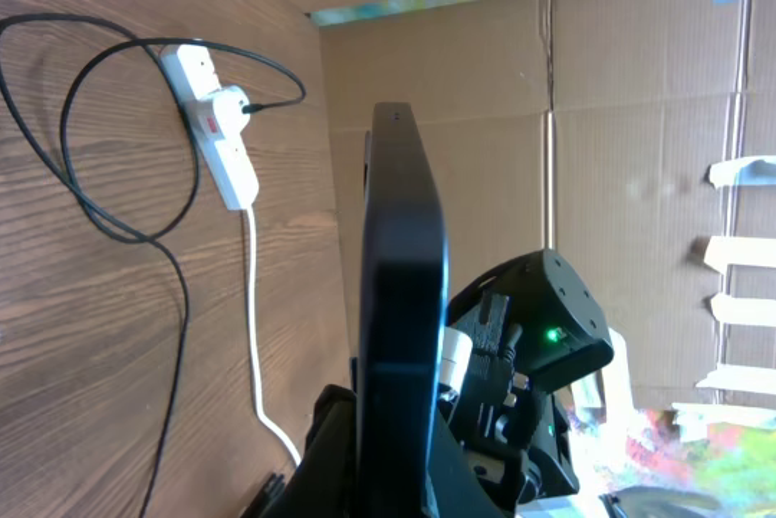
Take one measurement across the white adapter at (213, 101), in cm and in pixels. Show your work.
Actual span: about 19.7 cm
Opposite edges: (189, 45), (255, 195)
Apparent span = sqrt((255 - 189)^2 + (195 - 45)^2) = 164 px
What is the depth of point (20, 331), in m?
0.34
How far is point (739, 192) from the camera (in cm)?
82.1
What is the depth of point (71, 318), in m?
0.39
